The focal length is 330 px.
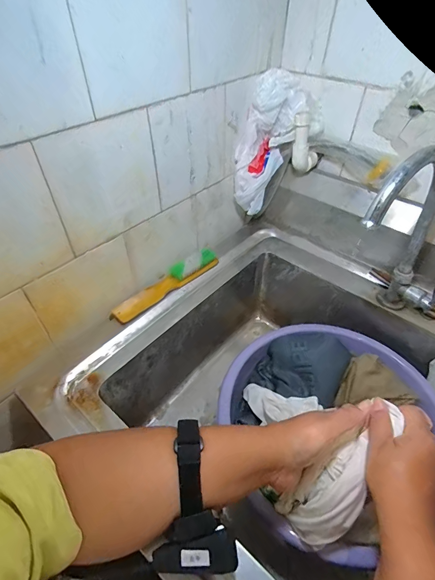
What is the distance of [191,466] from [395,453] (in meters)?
0.20

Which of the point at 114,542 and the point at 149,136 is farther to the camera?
the point at 149,136

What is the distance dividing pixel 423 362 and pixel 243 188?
0.43m

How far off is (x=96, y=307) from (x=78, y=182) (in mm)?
184

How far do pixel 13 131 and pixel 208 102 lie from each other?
0.27 m

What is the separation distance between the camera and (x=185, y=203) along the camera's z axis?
1.802 feet

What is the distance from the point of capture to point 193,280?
57.0cm

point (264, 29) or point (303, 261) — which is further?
point (303, 261)

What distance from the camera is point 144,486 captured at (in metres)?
0.29

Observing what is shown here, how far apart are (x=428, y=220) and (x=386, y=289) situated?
15.1 centimetres

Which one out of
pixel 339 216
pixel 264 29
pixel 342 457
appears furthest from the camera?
pixel 339 216

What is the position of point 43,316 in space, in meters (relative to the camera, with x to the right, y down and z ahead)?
(-0.233, 0.036, 0.436)

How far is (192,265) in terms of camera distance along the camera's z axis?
589 millimetres

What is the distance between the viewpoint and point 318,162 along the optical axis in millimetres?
612

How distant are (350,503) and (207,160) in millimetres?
505

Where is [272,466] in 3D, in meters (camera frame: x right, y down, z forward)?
(0.054, 0.172, 0.317)

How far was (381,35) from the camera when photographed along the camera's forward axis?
462mm

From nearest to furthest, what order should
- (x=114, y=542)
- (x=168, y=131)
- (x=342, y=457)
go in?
1. (x=114, y=542)
2. (x=342, y=457)
3. (x=168, y=131)

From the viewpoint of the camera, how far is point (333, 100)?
1.785ft

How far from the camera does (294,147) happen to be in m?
0.56

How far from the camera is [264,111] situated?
52.9 centimetres

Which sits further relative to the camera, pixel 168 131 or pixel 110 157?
pixel 168 131

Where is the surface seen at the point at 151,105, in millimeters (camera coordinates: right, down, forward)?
(-84, -235, 415)
